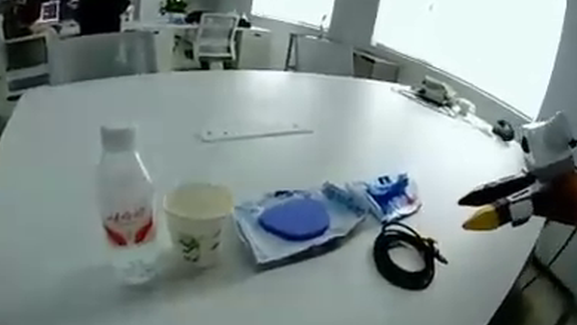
Q1. How long is the cup at <198, 207> please? Report lengths in centimetres.
A1. 9.2 cm

Q2. What gripper opening do I need for the cup at <198, 207>? Report lengths in centimetres.
A2. 5.7 cm

Q3. Need depth of the bottle at <125, 187> from the camera. Report lengths in centimetres.
A3. 25.0 cm

Q4. Find the depth of the cup at <198, 207>. Report lengths in centimetres.
A4. 35.0 cm

